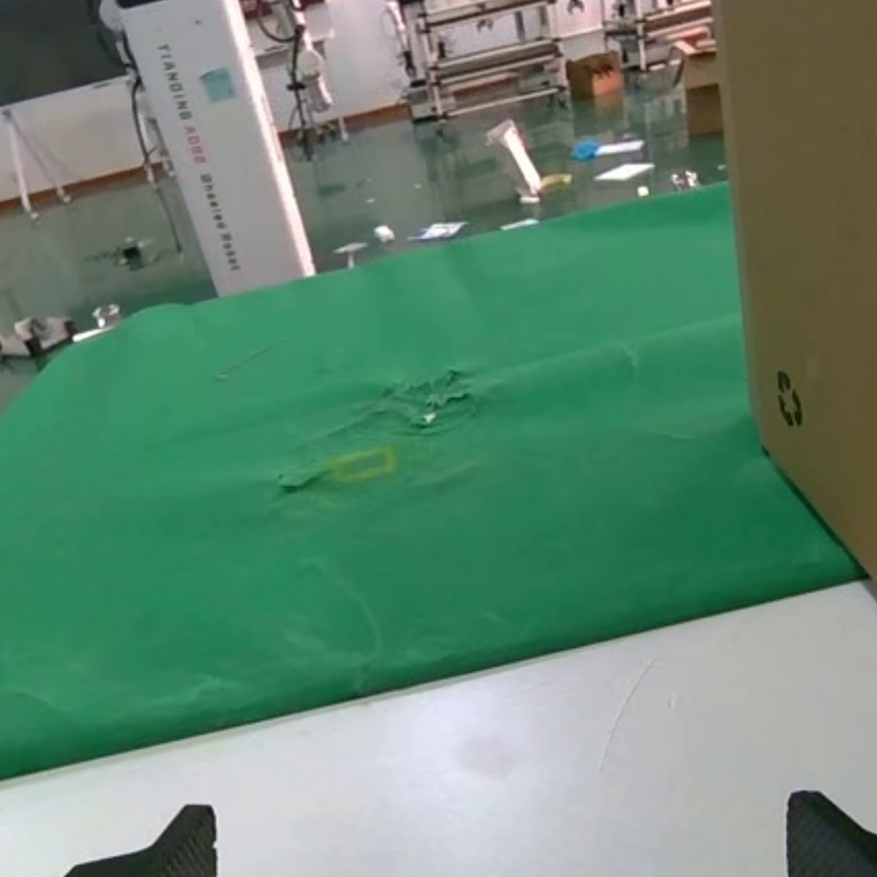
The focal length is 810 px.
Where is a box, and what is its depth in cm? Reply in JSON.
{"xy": [595, 75], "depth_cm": 577.4}
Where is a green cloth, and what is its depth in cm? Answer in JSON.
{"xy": [439, 462], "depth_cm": 44.4}
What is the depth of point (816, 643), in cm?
28.9
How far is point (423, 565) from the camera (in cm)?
36.8
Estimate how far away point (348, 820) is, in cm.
26.3
